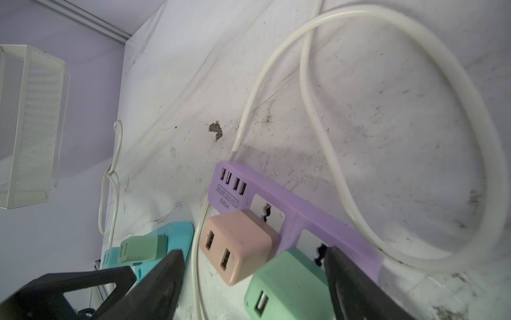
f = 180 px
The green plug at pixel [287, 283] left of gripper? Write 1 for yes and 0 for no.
0

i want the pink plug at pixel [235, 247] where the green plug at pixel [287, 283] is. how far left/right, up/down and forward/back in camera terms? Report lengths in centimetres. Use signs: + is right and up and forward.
(3.0, -1.2, -1.3)

